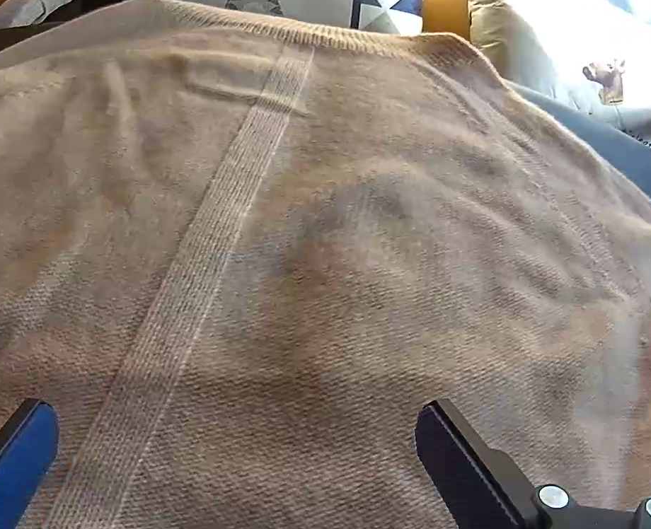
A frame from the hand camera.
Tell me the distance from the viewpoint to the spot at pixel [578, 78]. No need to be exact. About 60 cm.
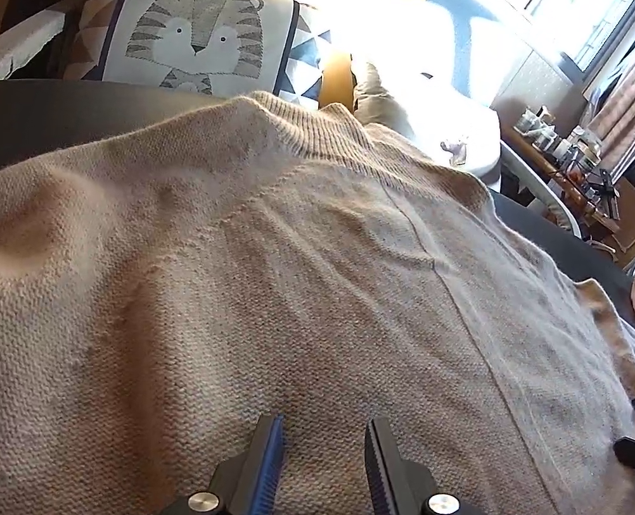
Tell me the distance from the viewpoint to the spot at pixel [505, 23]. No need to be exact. About 93 cm.
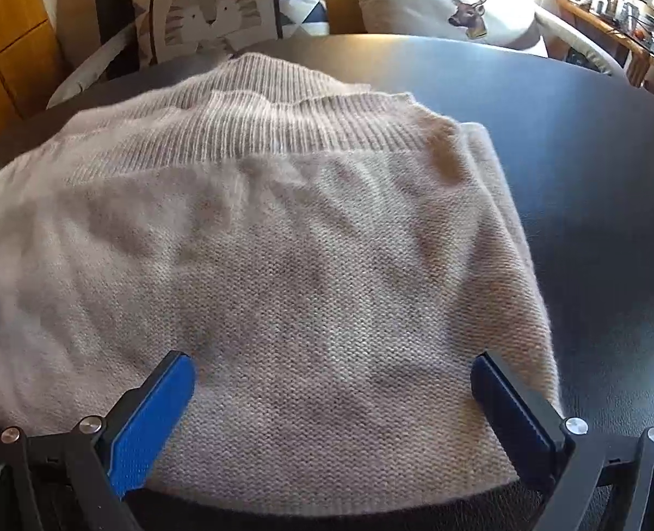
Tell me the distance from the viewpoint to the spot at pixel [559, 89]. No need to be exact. About 29 cm.
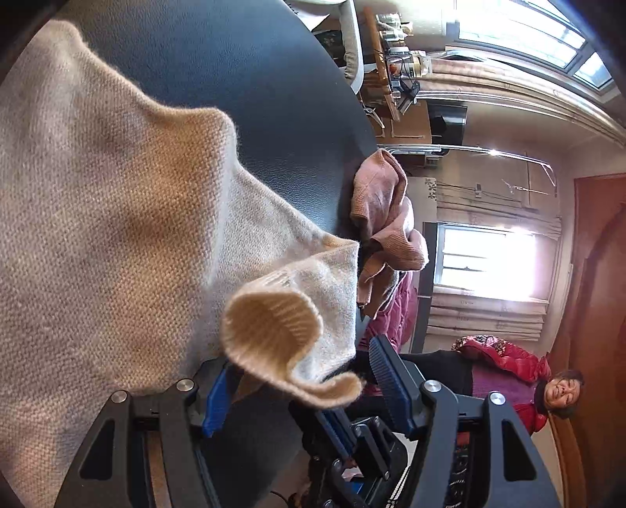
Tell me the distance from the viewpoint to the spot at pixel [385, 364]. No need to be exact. About 9 cm.
